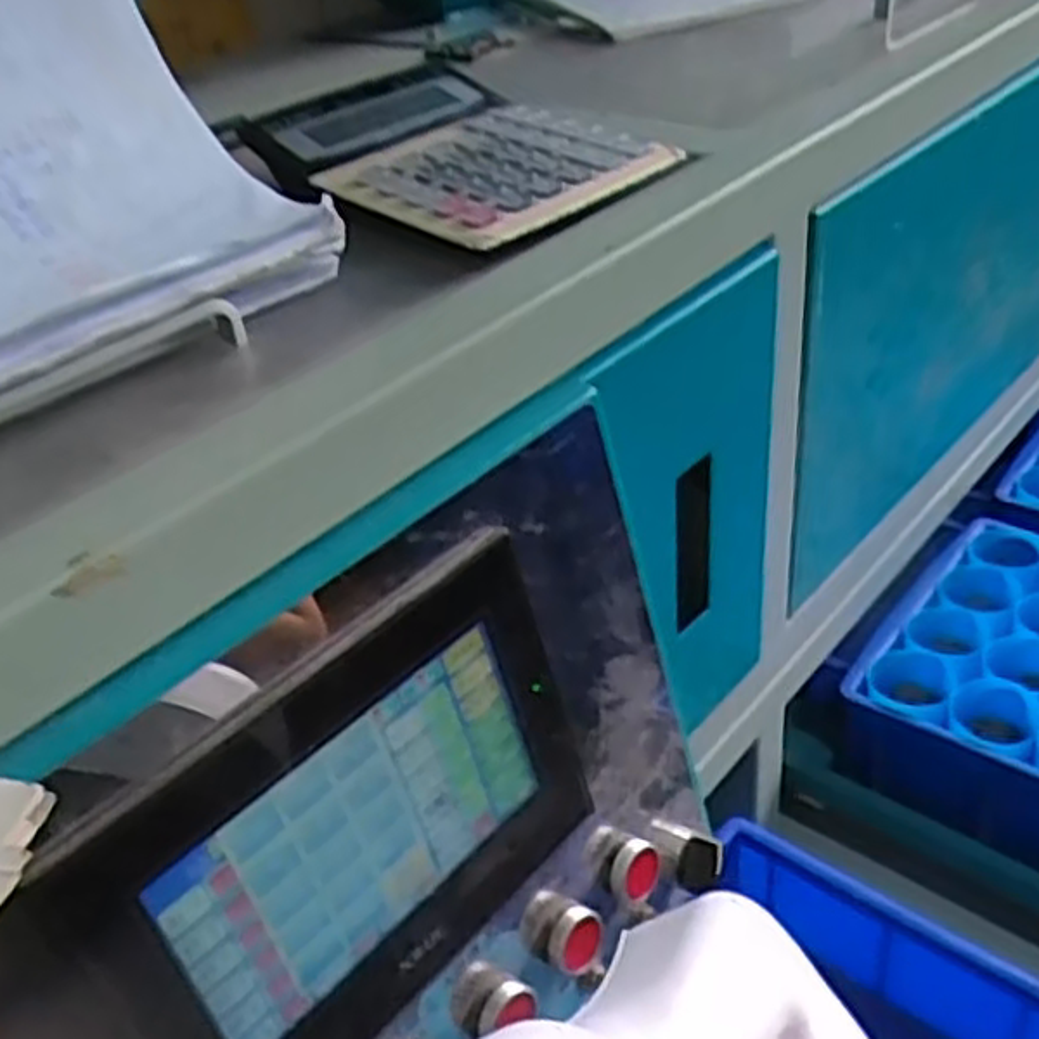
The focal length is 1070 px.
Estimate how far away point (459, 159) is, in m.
0.52
